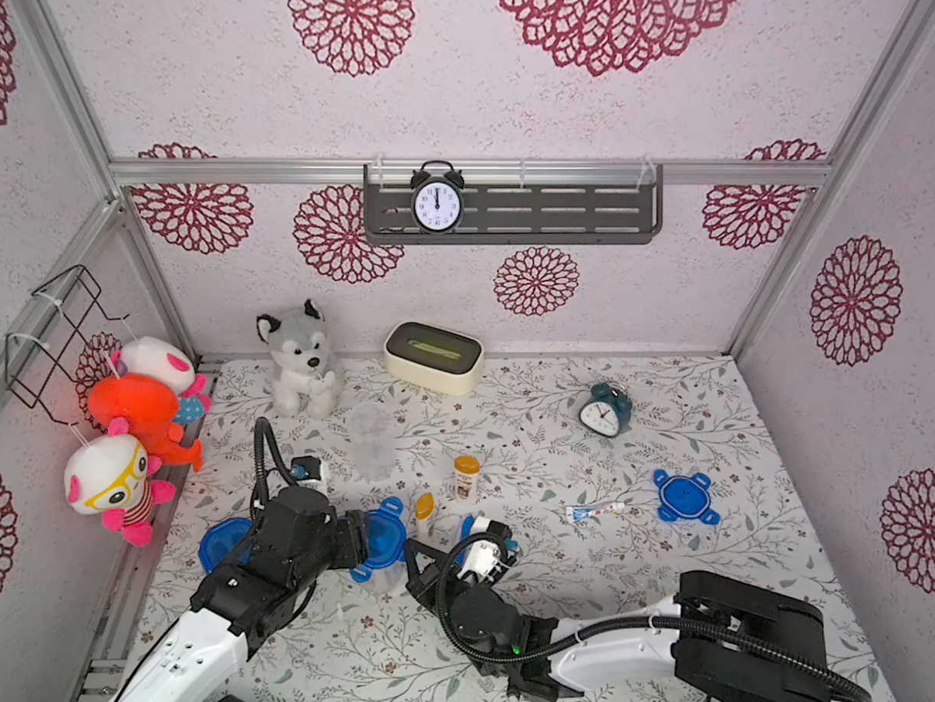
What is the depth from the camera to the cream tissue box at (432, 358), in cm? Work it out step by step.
Opposite edges: (382, 345), (482, 370)
Physical span ≈ 21.4 cm
Span in the image = sqrt((482 - 382)^2 + (370 - 345)^2) = 103 px
Focal length ≈ 570 px
Distance from the camera = focal length * physical span / span in the image = 570 * 21.4 / 103 = 118.4 cm
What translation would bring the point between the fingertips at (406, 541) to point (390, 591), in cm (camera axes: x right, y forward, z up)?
-3.1, 10.3, -10.1
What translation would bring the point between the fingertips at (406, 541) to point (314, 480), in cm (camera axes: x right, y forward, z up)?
-11.1, -8.8, 9.6
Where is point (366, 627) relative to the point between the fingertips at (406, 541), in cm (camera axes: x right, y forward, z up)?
-6.5, 7.1, -14.7
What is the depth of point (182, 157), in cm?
93.6
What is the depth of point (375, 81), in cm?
85.7
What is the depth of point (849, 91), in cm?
86.4
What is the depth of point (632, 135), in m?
0.922
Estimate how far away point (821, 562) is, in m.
0.945
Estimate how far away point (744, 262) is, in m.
1.113
